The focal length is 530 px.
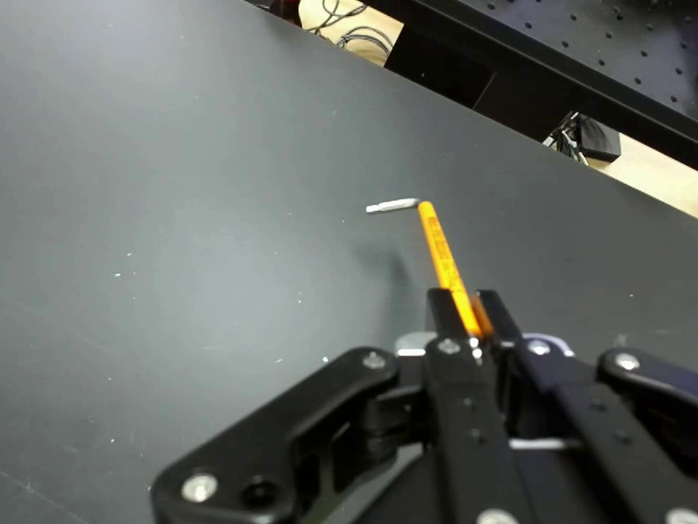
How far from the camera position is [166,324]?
28.9 centimetres

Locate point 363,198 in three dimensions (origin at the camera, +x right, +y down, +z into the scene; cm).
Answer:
(1.0, -4.1, 33.9)

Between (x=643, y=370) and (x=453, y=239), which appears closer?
(x=643, y=370)

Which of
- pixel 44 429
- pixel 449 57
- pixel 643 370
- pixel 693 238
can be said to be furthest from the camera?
pixel 449 57

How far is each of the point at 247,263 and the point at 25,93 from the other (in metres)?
0.17

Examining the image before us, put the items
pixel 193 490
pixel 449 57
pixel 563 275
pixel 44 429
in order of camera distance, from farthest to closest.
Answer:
pixel 449 57, pixel 563 275, pixel 44 429, pixel 193 490

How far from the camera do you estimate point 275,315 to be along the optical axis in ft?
0.99

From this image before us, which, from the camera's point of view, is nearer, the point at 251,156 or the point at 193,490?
the point at 193,490

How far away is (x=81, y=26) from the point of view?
13.62 inches

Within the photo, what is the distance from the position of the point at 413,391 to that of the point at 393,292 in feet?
0.66

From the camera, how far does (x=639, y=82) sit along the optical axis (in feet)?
1.26

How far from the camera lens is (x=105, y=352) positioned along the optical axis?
27.9cm

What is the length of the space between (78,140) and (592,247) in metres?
0.33

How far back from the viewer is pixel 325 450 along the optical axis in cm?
10.4

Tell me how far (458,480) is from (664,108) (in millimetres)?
401

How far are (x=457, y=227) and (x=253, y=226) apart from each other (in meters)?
0.13

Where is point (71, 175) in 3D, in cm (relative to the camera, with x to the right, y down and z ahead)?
(-15.7, -4.9, 31.0)

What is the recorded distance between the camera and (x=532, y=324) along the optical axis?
1.081 feet

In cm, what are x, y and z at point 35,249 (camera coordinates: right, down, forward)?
(-16.7, -0.6, 29.1)

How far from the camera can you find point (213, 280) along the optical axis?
303mm

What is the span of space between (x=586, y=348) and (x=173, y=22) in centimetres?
34.2

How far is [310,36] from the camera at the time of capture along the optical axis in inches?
14.86

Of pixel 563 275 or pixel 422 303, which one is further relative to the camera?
pixel 563 275
